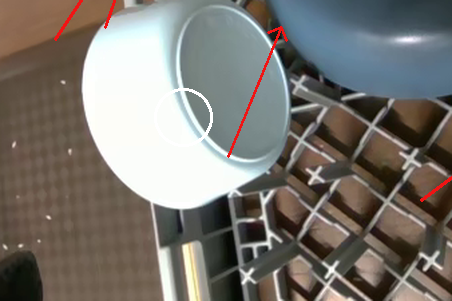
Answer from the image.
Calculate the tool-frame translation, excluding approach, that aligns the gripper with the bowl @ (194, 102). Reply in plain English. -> Translate 1.2 in to the left and 0.1 in up.
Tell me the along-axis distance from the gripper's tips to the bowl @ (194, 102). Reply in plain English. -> Close to 4.1 in.
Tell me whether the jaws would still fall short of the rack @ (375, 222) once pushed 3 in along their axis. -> Yes
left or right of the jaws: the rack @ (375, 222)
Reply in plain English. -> Right, that's it.
